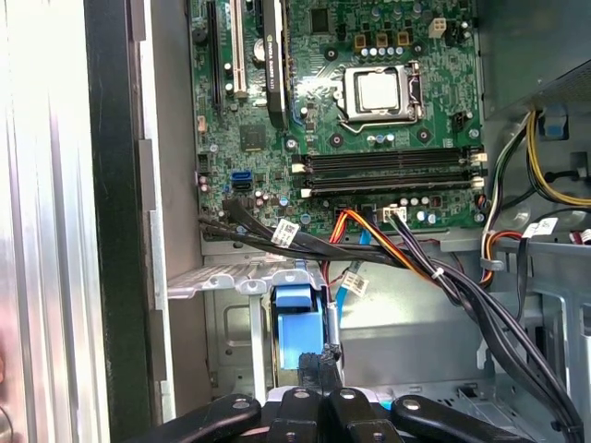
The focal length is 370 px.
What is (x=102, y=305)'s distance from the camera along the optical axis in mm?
155

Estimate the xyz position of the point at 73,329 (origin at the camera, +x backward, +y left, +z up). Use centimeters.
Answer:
(-33.2, 20.4, -9.5)

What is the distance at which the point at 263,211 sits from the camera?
31.2 centimetres

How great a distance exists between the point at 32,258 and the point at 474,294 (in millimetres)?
373

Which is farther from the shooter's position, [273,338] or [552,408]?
[552,408]

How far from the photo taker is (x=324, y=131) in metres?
0.31

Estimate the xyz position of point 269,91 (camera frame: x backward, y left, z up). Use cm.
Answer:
(-24.6, 1.8, 9.0)

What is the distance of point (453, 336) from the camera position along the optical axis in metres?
0.33

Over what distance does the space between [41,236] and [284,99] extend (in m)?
0.26

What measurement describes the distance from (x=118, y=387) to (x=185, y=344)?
0.10m

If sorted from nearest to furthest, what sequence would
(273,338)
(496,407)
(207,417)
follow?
1. (207,417)
2. (273,338)
3. (496,407)

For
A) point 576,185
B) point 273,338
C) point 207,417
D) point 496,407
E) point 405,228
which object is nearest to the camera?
point 207,417

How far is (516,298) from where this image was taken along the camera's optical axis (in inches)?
10.21

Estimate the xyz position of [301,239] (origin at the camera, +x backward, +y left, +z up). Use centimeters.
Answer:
(-24.4, -0.4, -0.9)

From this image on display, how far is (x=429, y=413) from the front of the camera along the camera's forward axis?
0.11m

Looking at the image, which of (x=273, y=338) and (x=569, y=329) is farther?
(x=569, y=329)

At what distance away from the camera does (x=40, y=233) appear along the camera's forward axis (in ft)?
1.09

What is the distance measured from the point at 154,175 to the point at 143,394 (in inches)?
3.75

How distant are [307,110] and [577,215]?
250mm

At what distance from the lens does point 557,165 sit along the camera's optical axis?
0.32 meters

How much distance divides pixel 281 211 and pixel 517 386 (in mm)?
236

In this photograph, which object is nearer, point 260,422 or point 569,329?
point 260,422

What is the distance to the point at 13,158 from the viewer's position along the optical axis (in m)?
0.33
